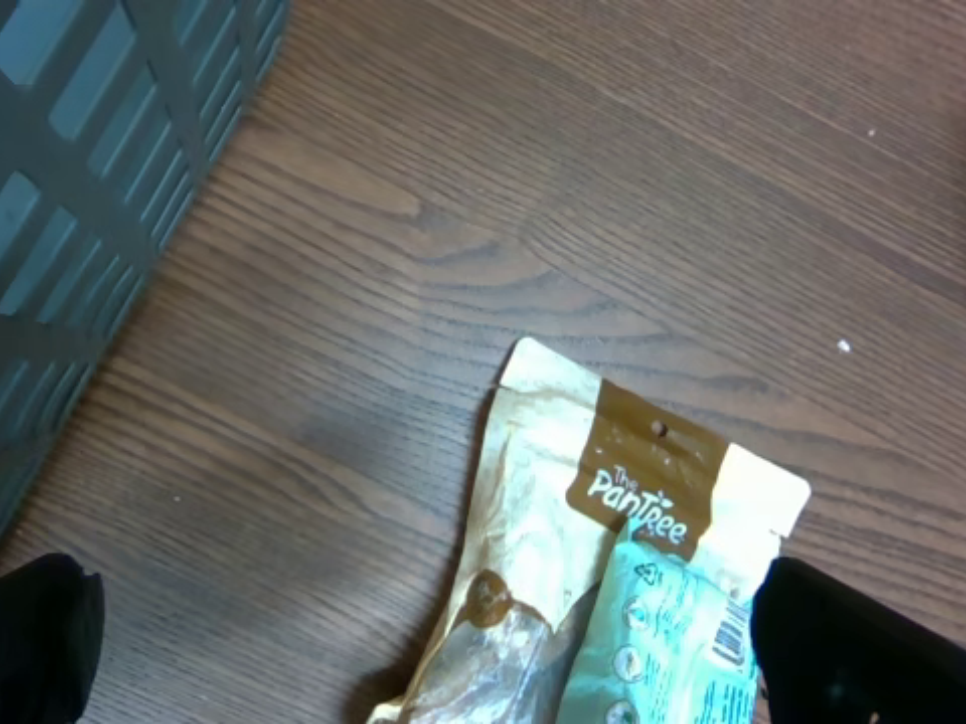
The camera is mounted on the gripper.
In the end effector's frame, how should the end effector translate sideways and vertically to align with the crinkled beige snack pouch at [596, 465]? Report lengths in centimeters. 8.2 cm right, 9.0 cm down
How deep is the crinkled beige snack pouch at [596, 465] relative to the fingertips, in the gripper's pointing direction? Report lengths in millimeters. approx. 162 mm
